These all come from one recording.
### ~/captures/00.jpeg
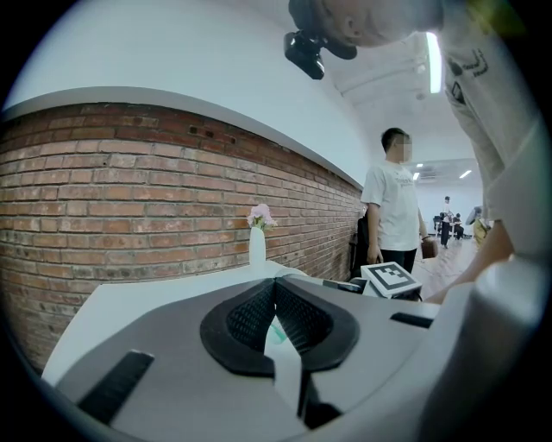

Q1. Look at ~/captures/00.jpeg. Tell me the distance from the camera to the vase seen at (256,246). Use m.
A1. From the lens, the vase seen at (256,246) is about 0.544 m away.

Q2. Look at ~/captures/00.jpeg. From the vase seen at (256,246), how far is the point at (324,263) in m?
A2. As the crow flies, the vase seen at (256,246) to the point at (324,263) is 0.862 m.

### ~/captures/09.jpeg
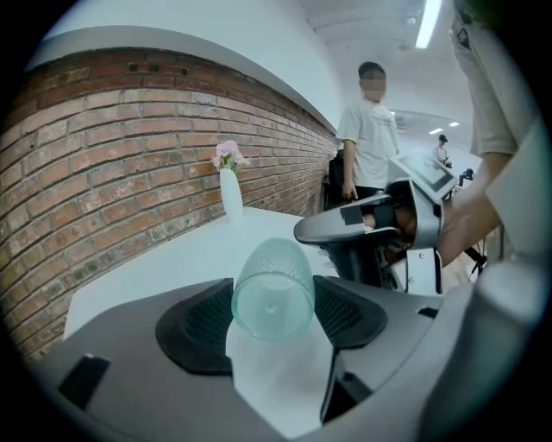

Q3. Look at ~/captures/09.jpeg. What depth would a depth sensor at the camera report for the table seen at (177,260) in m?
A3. The photo places the table seen at (177,260) at a depth of 0.296 m.

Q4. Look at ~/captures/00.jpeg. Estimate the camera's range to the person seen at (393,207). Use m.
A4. The scene depth at the person seen at (393,207) is 0.653 m.

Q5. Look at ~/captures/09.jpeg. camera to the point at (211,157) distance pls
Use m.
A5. In camera coordinates, the point at (211,157) has a depth of 0.459 m.

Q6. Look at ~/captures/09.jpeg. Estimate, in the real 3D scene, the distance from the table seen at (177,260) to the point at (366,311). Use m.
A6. Taking depth into account, the table seen at (177,260) and the point at (366,311) are 0.400 m apart.

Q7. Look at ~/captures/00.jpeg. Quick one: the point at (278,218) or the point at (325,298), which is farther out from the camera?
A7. As for the point at (325,298) and the point at (278,218), the farther away is the point at (278,218).

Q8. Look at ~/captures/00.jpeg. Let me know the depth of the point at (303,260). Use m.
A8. The point at (303,260) sits 0.918 m from the camera.

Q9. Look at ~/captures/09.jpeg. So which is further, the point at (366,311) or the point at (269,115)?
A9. Of the pair the point at (366,311) and the point at (269,115), the one farther out is the point at (269,115).

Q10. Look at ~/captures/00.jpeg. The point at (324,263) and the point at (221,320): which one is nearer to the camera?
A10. Checking the point at (324,263) against the point at (221,320), the one with less depth is the point at (221,320).

